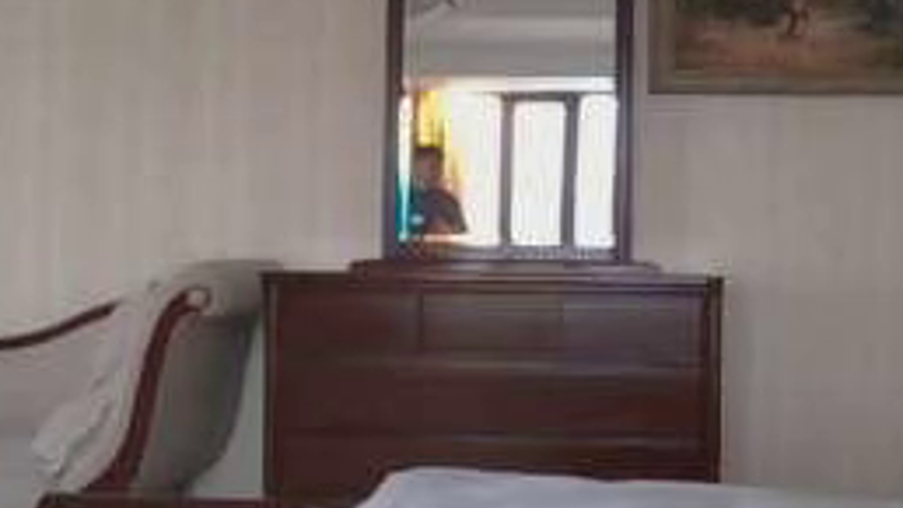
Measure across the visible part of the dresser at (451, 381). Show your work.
Real size ≈ 114.1 cm
Opposite edges: (267, 381), (719, 381)
Size in pixels = 719 - 267 = 452 px
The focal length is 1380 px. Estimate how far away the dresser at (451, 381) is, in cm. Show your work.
Distance = focal length · real size / size in pixels = 1380 · 114.1 / 452 = 348.4 cm
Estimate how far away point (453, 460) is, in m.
3.48
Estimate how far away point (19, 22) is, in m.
3.99
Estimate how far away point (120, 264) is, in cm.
398.0
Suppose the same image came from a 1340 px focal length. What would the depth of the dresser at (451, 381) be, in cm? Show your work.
Distance = focal length · real size / size in pixels = 1340 · 114.1 / 452 = 338.3 cm
